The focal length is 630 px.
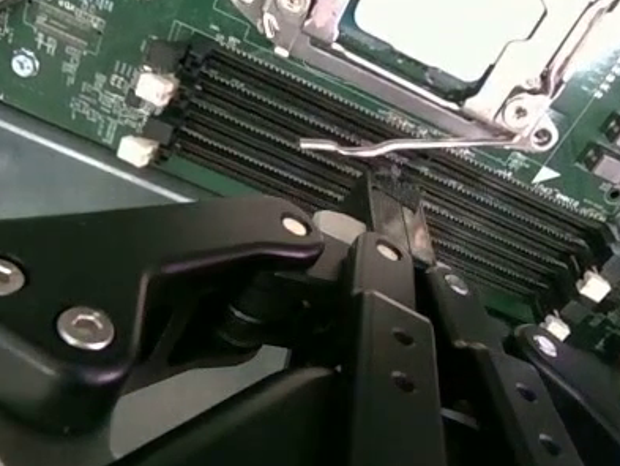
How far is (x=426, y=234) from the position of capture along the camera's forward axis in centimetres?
14.2

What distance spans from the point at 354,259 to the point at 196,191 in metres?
0.099

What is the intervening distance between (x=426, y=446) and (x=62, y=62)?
16.0 cm

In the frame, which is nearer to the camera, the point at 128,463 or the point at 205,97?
the point at 128,463

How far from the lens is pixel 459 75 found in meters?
0.168

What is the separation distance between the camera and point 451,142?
186 millimetres

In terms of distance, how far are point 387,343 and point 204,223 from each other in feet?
0.118

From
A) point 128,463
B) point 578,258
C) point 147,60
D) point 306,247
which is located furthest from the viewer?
point 578,258

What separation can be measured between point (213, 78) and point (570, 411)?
0.424ft

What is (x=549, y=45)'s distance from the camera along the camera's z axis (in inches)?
6.42

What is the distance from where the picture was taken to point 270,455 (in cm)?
7.3

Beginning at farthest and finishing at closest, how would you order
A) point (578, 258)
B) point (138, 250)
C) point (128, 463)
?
point (578, 258)
point (138, 250)
point (128, 463)

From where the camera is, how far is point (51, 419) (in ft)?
0.233

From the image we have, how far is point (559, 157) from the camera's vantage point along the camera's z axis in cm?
18.6

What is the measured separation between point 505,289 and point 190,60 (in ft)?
0.415

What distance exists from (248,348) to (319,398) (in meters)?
0.031

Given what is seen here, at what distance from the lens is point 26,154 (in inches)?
7.33

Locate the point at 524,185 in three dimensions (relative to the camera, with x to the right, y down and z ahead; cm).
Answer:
(6.7, -1.5, 19.2)

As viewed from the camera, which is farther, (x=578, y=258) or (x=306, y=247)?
(x=578, y=258)

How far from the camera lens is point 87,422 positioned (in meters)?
0.073

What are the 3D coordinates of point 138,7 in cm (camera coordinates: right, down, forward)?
(-4.7, -6.2, 17.5)

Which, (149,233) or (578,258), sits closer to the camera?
(149,233)

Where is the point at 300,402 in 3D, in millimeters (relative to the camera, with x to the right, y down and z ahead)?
(-1, 23, 83)
